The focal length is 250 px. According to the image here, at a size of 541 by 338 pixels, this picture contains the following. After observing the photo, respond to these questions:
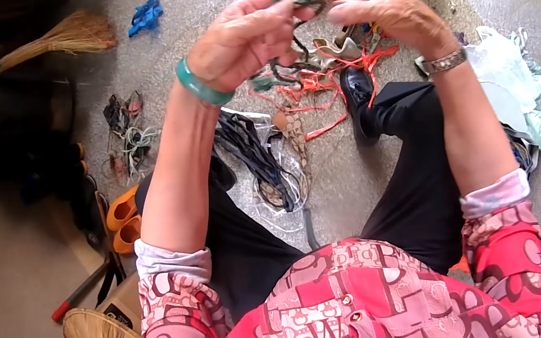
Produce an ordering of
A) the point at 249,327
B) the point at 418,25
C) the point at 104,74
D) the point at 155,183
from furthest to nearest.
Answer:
the point at 104,74
the point at 155,183
the point at 249,327
the point at 418,25

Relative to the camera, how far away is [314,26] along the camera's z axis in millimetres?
629

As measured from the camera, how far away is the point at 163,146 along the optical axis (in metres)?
0.224

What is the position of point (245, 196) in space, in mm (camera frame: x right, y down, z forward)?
(-75, 81, 749)

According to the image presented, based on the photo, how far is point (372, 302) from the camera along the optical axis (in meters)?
0.195

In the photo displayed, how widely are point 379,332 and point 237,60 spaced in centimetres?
26.4

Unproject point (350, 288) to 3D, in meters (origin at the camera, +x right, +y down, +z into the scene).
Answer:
(0.075, 0.115, 0.213)

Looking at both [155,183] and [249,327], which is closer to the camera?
[249,327]

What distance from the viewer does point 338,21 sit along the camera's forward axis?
190 mm

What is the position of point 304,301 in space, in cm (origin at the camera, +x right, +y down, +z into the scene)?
(3.2, 13.6, 22.7)

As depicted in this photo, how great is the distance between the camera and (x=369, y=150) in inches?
26.80

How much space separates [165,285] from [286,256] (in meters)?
0.218

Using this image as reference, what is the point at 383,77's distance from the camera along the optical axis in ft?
2.083

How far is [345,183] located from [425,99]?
0.448 m

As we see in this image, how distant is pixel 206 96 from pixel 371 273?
226 millimetres

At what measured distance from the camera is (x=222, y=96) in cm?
22.7

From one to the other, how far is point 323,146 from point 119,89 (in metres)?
0.714

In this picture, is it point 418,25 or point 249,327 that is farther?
point 249,327

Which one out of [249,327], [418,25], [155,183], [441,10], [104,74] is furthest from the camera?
[104,74]

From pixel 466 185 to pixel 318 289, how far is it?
20.0 cm

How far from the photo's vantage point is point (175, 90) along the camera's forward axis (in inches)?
8.18

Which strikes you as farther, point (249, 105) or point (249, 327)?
point (249, 105)

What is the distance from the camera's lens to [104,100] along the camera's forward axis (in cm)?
74.7
